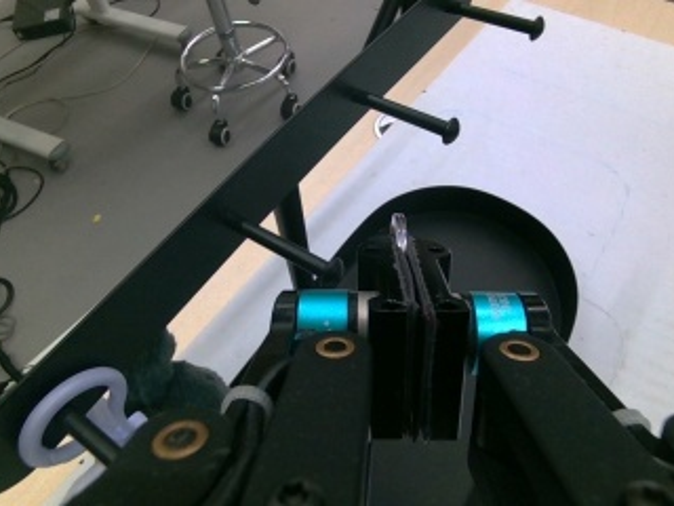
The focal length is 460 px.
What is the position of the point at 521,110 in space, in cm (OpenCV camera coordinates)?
(17.0, -13.1, 41.2)

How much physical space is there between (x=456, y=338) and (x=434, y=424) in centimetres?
1.8

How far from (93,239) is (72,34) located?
3.193 ft

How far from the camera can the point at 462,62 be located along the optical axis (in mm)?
454

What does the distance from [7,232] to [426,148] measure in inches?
49.22

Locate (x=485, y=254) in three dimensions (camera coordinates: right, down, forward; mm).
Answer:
(110, 1, 333)

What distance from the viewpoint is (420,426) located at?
0.086m

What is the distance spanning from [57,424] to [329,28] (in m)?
1.709

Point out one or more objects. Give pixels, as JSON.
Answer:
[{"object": "pale ring", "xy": [68, 416]}, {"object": "dark plush keychain", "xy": [167, 384]}]

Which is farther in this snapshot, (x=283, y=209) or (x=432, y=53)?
(x=432, y=53)

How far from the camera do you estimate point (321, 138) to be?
0.525 feet

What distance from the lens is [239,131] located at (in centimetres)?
136.6

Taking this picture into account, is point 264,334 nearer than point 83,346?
No

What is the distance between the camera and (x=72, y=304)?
3.630 feet

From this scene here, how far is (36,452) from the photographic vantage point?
110 millimetres

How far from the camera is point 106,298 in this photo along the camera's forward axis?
4.52 inches

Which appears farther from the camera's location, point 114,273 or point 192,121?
point 192,121

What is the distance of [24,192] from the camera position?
1291mm
